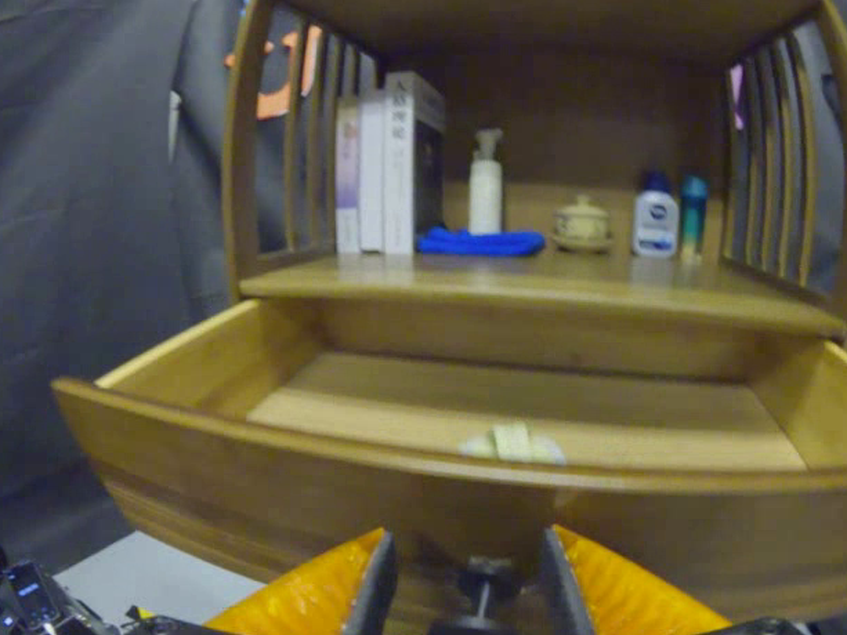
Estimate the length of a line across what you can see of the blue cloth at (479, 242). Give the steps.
Real span ≈ 15.4 cm
Edge pixels: (419, 240), (543, 245)
Apparent span = √((543 - 419)² + (245 - 240)²) = 124 px
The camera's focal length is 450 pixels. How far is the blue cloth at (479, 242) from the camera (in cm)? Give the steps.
Depth = focal length · real span / apparent span = 450 · 15.4 / 124 = 55.9 cm
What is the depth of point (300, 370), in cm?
45.5
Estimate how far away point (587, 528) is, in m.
0.131
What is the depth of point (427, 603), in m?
0.164
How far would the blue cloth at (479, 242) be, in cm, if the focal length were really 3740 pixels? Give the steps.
Depth = focal length · real span / apparent span = 3740 · 15.4 / 124 = 464.5 cm
